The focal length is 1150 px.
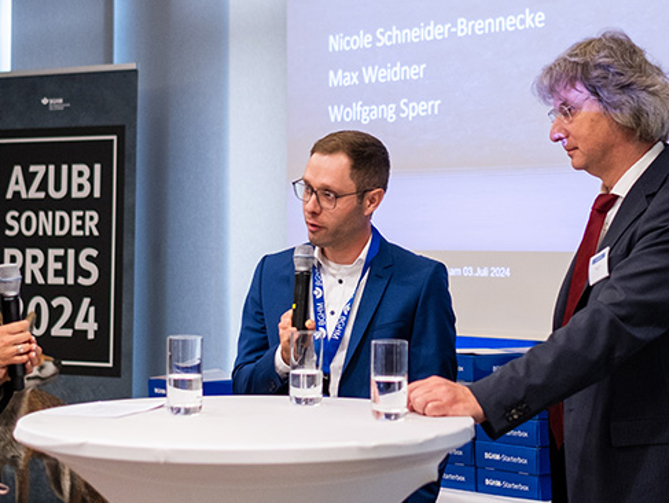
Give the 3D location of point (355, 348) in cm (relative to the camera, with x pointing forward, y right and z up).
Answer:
(244, 4, -21)

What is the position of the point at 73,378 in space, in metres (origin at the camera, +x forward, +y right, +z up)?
(5.56, -1.27, -0.62)

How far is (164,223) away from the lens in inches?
221

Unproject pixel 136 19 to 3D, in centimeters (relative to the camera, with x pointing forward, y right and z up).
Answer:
(576, -99, 116)

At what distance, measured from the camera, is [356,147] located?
8.43 feet

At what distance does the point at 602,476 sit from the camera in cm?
214

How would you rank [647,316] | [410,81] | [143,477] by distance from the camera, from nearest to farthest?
[143,477] → [647,316] → [410,81]

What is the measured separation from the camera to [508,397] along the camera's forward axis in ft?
6.66

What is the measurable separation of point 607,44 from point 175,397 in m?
1.07

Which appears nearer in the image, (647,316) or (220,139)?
(647,316)

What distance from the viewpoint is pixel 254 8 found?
17.5 feet

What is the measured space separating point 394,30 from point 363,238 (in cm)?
182

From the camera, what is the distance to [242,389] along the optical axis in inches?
99.8

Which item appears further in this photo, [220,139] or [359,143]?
[220,139]

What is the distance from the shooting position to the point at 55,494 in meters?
5.49

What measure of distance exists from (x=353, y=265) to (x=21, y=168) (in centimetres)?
325

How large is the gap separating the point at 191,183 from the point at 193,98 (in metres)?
0.41

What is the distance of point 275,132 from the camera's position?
17.2 ft

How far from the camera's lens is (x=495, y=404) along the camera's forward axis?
2.03m

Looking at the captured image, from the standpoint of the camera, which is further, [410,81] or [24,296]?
[24,296]

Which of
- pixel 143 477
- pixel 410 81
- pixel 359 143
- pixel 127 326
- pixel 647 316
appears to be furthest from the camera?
pixel 127 326

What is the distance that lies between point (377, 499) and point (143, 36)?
14.0 feet

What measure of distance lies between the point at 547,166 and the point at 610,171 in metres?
1.57
